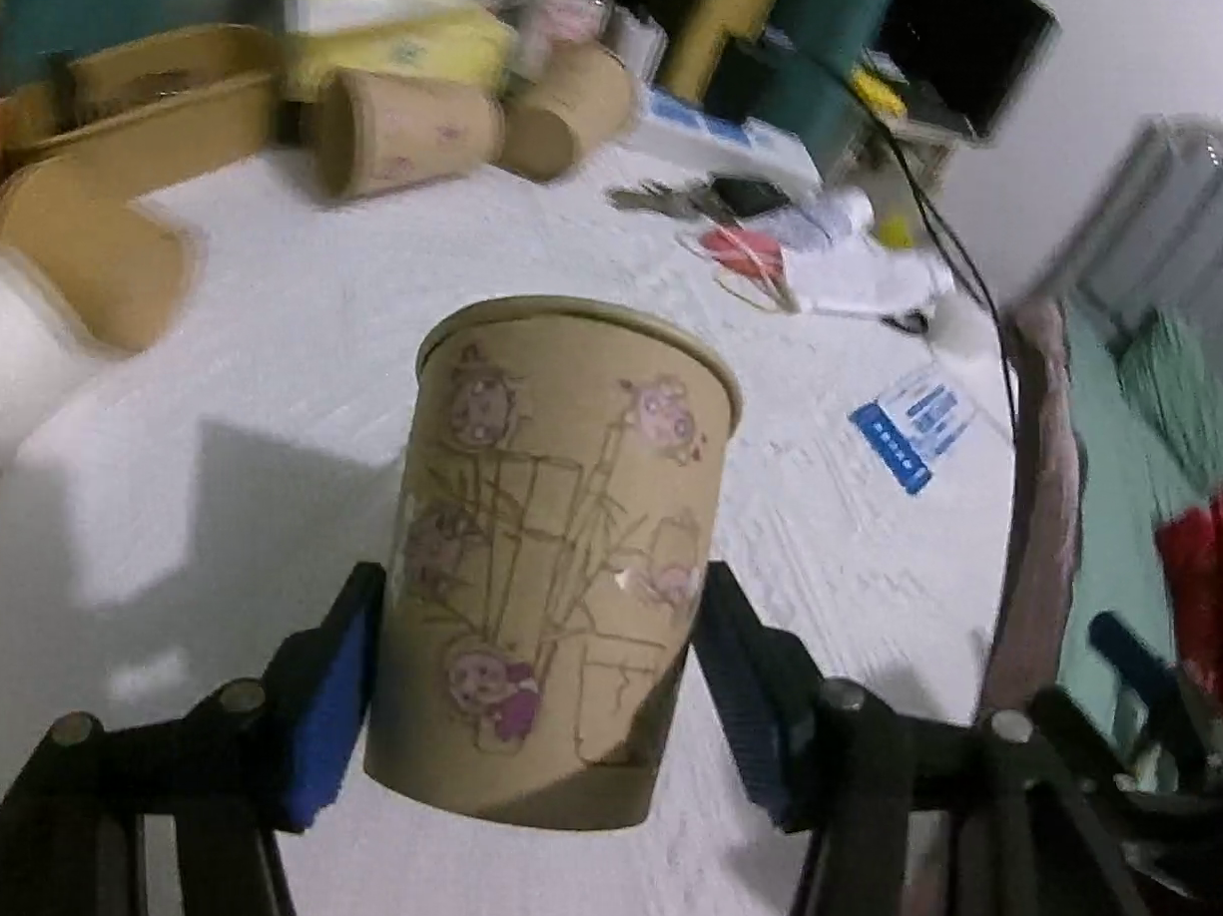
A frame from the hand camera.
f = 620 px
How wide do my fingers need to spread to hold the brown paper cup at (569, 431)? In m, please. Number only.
0.051

